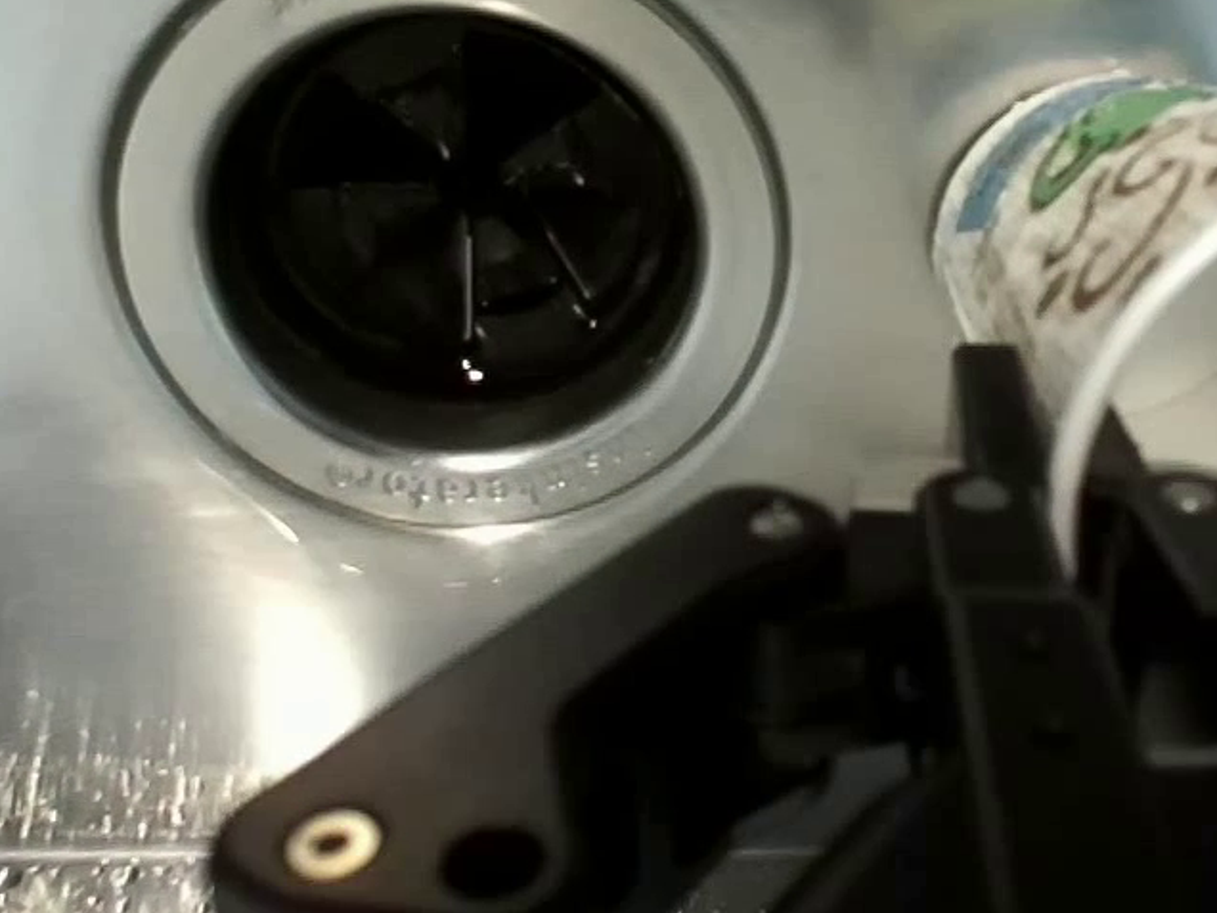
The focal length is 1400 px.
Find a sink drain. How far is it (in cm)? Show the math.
Location: (157, 253)
Endpoints: (104, 221), (798, 221)
Apparent size = 798 - 104 = 694 px
True size ~ 11.9 cm
Depth = focal length * true size / apparent size = 1400 * 11.9 / 694 = 24.0 cm
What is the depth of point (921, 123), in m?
0.243
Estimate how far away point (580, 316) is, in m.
0.284
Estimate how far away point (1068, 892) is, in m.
0.073
